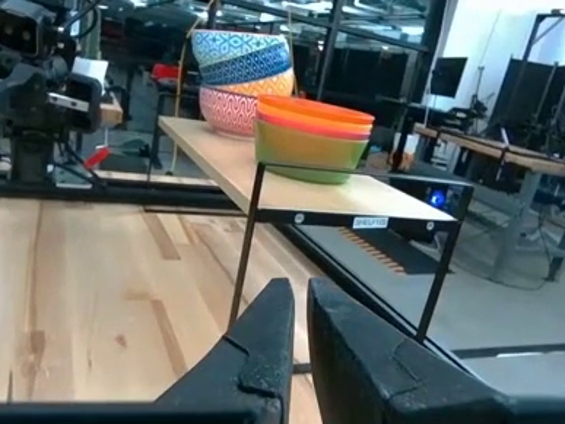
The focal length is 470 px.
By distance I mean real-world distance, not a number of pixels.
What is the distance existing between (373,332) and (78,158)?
757 millimetres

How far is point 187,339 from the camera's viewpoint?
0.424 meters

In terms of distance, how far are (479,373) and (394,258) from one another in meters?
1.327

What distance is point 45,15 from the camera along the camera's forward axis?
48.5cm

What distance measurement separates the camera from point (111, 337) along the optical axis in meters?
0.404

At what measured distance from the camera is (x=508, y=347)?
2428 mm

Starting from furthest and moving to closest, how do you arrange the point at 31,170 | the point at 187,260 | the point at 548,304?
the point at 548,304 > the point at 31,170 > the point at 187,260

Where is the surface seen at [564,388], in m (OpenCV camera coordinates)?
(1.255, 0.786, 2.140)

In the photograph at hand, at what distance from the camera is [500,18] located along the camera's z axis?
183.25 inches

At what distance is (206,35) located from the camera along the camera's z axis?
585 mm

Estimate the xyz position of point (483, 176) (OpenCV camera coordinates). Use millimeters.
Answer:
(1558, -275, 3765)

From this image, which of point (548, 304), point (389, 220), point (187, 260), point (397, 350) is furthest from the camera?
point (548, 304)

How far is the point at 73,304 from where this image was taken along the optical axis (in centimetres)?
43.8

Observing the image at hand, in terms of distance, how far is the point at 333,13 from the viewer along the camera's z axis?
3587 millimetres

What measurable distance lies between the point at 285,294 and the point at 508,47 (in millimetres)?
5390

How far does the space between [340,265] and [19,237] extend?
0.411 metres

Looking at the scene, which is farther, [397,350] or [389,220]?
[389,220]

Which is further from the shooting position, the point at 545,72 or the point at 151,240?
the point at 545,72

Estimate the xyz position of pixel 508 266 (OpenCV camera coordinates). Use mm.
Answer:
(1686, 411, 3609)

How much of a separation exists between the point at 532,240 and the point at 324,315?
4299 mm

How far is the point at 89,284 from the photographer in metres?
0.480

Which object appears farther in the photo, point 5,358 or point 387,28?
point 387,28

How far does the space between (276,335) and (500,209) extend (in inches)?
159.46
